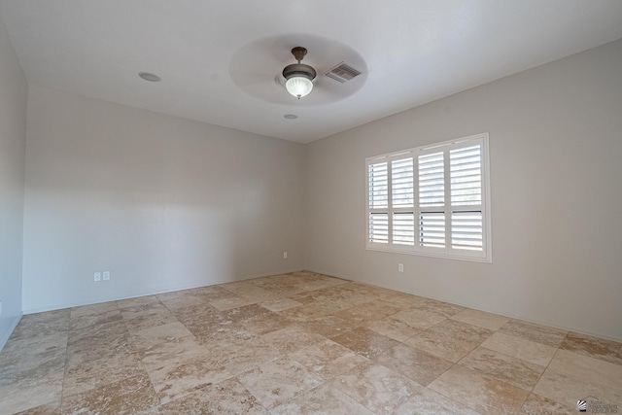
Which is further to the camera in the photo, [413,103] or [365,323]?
[413,103]

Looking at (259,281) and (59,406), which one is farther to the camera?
(259,281)

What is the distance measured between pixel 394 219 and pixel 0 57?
4.68 meters

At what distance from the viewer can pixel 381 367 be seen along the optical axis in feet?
6.93

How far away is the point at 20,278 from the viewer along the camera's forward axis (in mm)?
3195

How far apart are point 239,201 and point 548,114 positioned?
455cm

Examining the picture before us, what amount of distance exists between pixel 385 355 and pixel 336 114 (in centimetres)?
342

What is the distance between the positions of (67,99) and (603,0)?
222 inches

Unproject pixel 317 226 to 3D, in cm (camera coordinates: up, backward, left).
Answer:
(-41, -581, -13)

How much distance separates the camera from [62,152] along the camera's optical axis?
3.57 meters

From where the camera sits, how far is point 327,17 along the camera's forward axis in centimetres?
225

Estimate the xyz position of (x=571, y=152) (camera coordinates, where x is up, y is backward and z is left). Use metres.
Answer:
(0.56, -2.77, -2.64)

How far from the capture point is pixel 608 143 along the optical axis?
2.58 metres

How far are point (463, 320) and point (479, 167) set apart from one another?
6.01ft

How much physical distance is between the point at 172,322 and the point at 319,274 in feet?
9.99

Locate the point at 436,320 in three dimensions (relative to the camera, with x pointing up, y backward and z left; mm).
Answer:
(-1269, -3088, -1417)

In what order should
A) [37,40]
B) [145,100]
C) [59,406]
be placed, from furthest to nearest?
[145,100], [37,40], [59,406]

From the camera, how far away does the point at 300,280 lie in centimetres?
506

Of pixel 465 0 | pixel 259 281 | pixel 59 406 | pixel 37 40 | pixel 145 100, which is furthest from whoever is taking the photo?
pixel 259 281

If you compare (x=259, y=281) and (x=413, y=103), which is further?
(x=259, y=281)

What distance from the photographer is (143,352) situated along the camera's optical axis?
7.75 feet

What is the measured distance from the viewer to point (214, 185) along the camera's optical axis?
4832 millimetres

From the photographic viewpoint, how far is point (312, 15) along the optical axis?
223cm
